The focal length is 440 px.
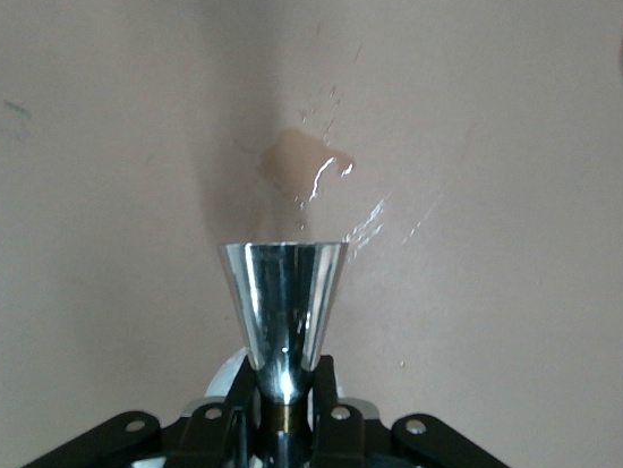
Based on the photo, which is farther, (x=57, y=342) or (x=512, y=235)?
(x=57, y=342)

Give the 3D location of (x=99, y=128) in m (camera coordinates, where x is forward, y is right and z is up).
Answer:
(0.317, -0.154, 0.076)

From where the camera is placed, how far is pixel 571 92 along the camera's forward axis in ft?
0.964

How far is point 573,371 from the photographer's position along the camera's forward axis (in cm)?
37.9

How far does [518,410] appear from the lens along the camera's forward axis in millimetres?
398

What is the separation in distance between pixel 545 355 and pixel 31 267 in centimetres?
44.0

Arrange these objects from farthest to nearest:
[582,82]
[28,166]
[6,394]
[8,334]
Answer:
[6,394] → [8,334] → [28,166] → [582,82]

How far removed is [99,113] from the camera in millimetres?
313

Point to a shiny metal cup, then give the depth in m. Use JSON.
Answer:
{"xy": [282, 296], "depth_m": 0.120}

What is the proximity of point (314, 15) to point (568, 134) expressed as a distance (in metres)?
0.193

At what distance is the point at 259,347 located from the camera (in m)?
0.129

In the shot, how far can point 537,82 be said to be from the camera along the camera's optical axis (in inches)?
11.51

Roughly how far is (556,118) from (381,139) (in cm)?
12.2

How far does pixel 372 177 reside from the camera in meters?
0.322

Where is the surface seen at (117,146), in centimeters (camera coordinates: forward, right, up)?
(32.2, -14.2, 6.4)

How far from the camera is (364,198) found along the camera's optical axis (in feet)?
1.078

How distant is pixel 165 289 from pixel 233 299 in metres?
0.255

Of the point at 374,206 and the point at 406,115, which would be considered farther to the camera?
the point at 374,206
